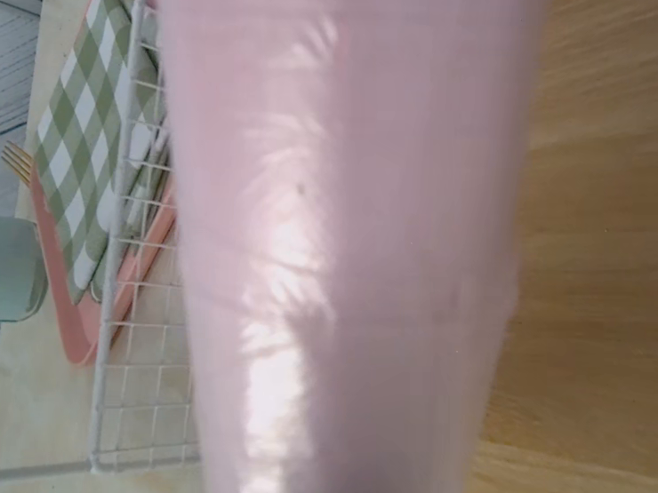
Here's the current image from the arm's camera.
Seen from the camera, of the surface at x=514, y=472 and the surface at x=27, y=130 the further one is the surface at x=27, y=130.
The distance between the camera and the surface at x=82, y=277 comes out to 39.3 cm.
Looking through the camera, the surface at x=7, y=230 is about 46.1 cm away.
